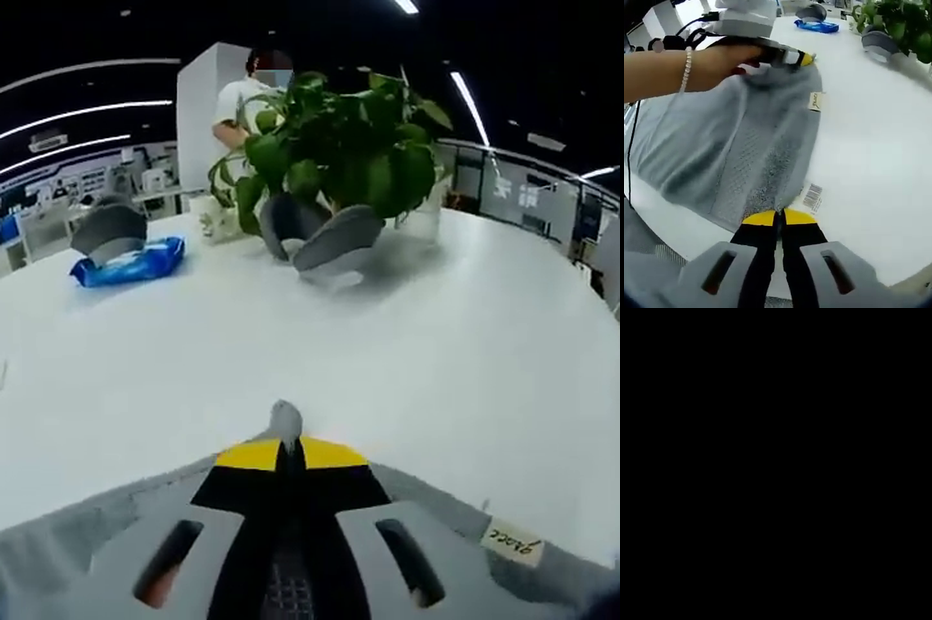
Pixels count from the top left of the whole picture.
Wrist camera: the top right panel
What's the distance from my viewpoint to the white table at (884, 147) in inches? Roughly is fine.

5 inches

Give me the range from the camera to pixel (724, 240). [inches] Roughly is fine.

5 inches

Which is the more distant of pixel (880, 122) and pixel (841, 88)?

Pixel (841, 88)

How much distance lies between the white table at (884, 147) and the grey towel at (730, 144), point to point in inches? Roughly is fine.

8 inches

If I'm looking through this camera, how far away is the grey towel at (730, 144) in inches? Roughly is fine.

6 inches

Measure how far pixel (724, 240) and pixel (765, 136) are from each other. [inches] Roughly is fine.

5 inches

Is pixel (812, 36) farther from the camera than pixel (765, 136), or is it the other way around?

Pixel (812, 36)

How far does the camera sit from pixel (716, 107) in inches? Roughly is fine.

8 inches

